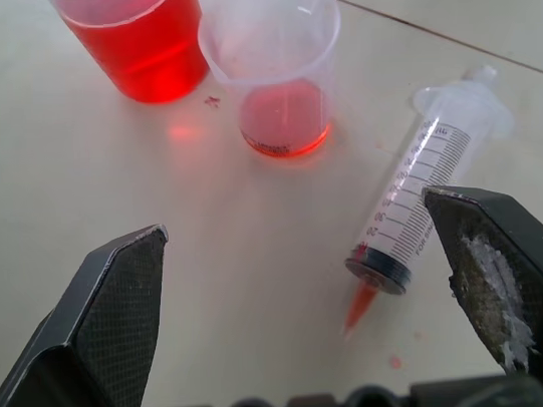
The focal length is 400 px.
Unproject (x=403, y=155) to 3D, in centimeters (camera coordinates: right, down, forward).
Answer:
(8.0, -2.9, 24.3)

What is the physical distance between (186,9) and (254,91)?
8.4cm

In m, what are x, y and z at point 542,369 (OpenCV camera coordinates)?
(0.042, 0.026, 0.063)

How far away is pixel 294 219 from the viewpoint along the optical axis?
237 millimetres

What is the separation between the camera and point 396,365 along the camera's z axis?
0.203 meters

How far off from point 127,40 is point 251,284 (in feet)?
0.522

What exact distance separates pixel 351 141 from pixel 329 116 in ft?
0.070

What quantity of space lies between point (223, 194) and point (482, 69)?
192 mm

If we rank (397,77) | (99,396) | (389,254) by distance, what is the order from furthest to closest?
1. (397,77)
2. (389,254)
3. (99,396)

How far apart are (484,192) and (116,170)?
0.768 feet

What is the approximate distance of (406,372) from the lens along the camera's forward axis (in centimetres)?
20.2

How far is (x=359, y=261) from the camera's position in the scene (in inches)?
7.95

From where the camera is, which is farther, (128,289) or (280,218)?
(280,218)

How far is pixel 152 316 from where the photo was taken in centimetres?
8.5

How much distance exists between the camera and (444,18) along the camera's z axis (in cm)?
29.1

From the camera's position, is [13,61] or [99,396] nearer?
[99,396]

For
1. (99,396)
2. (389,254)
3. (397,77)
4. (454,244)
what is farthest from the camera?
(397,77)

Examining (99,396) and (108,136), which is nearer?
(99,396)

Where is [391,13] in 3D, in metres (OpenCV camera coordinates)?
(0.090, -0.142, 0.297)

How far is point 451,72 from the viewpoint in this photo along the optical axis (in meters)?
0.268

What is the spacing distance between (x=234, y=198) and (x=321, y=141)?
0.218 ft

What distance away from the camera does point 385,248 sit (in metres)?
0.204

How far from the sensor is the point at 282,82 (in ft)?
0.646
